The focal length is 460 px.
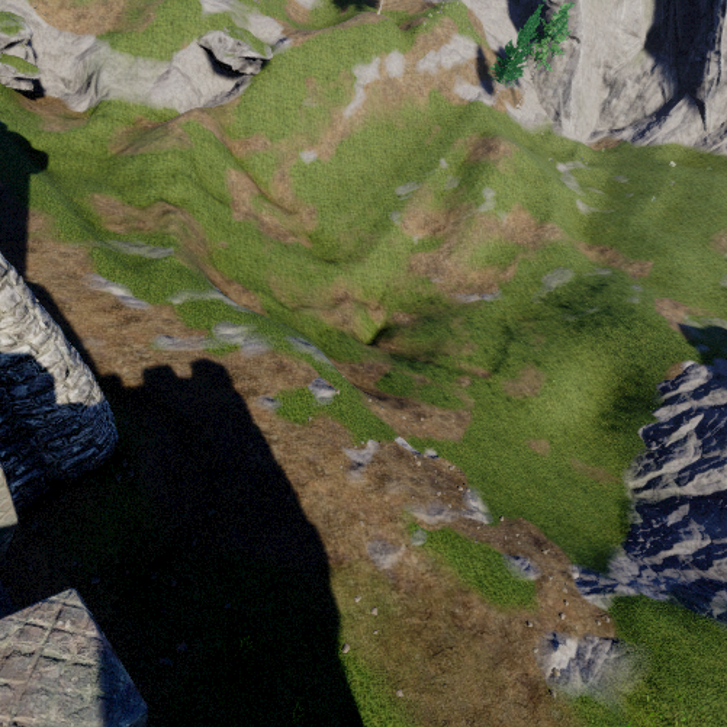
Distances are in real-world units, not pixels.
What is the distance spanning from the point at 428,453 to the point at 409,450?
5.08 feet

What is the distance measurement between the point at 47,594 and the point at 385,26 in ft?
216

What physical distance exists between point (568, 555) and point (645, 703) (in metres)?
6.88

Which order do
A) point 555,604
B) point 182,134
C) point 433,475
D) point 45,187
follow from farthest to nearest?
point 182,134, point 45,187, point 433,475, point 555,604

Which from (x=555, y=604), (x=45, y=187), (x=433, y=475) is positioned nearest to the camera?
(x=555, y=604)

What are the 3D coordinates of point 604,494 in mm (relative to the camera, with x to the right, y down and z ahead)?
(15905, 8605, 31631)

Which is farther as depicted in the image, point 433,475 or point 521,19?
point 521,19

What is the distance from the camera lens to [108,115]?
141 ft

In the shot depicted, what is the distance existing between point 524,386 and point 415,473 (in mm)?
16093

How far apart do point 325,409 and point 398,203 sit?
3266 cm

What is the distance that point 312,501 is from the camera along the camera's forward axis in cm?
2096

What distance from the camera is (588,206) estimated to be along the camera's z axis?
2256 inches

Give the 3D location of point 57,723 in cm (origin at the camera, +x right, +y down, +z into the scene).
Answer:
(-236, 276, 355)

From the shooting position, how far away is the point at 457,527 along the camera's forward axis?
22.8m

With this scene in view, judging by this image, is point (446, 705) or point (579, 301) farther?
point (579, 301)

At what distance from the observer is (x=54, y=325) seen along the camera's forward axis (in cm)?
1361

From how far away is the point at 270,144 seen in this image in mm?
49166

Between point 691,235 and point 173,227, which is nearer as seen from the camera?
point 173,227

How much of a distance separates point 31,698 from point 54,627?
0.57 meters

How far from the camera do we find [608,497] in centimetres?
3149

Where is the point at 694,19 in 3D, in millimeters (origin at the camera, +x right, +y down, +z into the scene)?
(43480, -45345, 61820)

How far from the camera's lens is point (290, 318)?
37.1 meters

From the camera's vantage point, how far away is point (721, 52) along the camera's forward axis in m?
59.3
